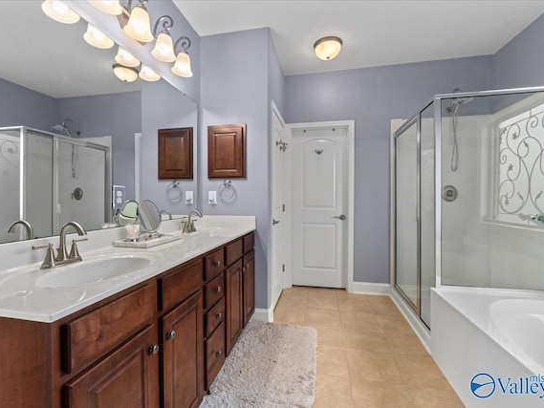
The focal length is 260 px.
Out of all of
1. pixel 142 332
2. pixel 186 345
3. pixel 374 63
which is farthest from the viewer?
pixel 374 63

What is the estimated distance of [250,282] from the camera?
2155 millimetres

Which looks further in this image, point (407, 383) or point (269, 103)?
point (269, 103)

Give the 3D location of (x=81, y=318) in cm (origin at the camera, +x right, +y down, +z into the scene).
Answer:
(-49, 30, 66)

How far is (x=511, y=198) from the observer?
229 cm

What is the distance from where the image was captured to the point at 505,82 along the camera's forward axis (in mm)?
2706

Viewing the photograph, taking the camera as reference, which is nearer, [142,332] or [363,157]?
[142,332]

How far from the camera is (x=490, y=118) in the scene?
236cm

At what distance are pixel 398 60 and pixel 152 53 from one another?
8.33 ft

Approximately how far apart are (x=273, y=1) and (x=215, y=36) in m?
0.64

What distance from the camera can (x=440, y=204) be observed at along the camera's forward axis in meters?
2.02

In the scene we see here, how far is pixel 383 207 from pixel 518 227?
3.64ft

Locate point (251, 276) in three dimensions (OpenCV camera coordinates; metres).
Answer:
(-0.17, 0.61, 2.18)

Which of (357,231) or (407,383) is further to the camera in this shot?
(357,231)

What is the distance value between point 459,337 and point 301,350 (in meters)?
0.98

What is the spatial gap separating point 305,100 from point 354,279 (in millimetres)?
2183

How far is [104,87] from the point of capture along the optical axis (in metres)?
1.39

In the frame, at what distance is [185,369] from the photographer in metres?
1.16

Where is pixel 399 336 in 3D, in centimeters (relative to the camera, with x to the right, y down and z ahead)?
(101, 106, 214)

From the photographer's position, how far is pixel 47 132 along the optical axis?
1.08 meters

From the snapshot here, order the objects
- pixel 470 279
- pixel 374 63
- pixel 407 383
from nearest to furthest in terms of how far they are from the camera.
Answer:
pixel 407 383 < pixel 470 279 < pixel 374 63

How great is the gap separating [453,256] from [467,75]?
208 centimetres

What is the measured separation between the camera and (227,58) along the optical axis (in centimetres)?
235
